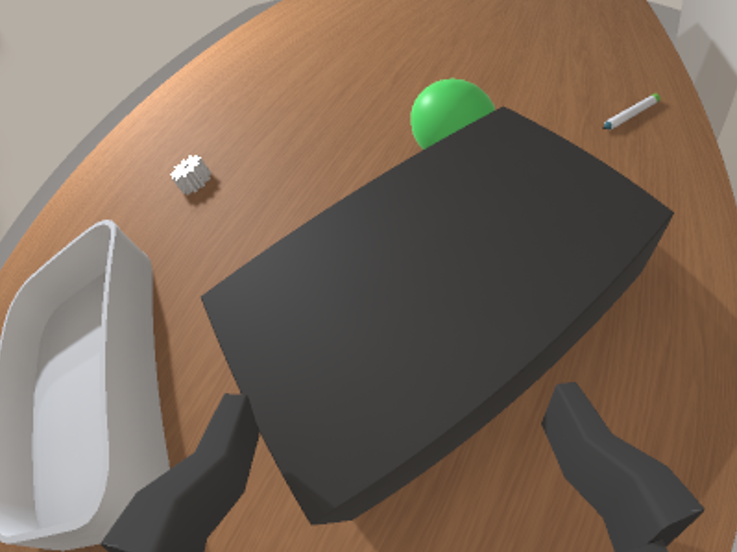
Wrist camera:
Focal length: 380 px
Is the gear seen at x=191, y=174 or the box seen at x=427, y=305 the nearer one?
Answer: The box
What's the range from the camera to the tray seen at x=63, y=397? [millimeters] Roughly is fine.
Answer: 208 millimeters
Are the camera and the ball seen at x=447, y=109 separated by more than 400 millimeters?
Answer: No
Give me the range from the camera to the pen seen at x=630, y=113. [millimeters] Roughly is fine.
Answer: 233 millimeters
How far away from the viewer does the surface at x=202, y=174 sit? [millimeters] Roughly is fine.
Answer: 301 millimeters
